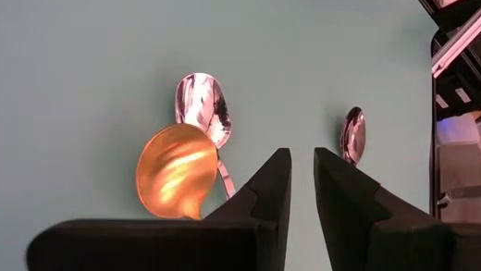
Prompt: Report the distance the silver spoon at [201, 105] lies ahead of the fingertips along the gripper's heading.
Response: 7.1 cm

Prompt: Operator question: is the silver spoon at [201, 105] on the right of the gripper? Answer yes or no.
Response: No

